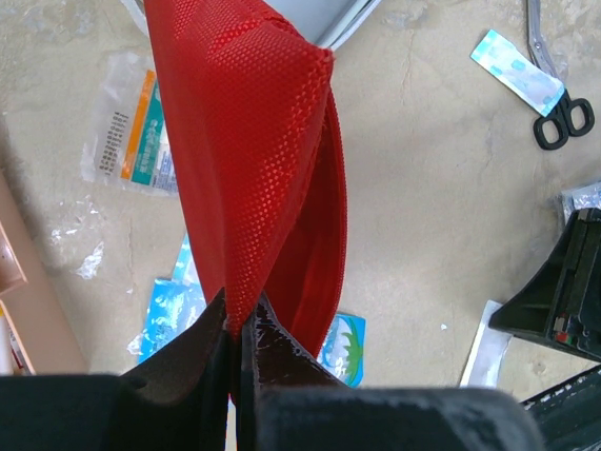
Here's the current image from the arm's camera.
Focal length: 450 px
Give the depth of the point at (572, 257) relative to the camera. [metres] The camera is 0.335 m from the point at (572, 257).
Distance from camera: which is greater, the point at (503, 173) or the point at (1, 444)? The point at (503, 173) lies farther out.
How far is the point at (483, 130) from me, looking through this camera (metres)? 0.402 m from the camera.
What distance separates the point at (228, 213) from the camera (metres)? Estimated at 0.096 m.
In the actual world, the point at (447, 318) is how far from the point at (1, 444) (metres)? About 0.405 m, straight-line.
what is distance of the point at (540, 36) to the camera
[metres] Depth: 0.409 m.
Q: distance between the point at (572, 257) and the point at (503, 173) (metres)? I get 0.103 m.
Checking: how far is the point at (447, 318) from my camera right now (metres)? 0.401 m from the camera.
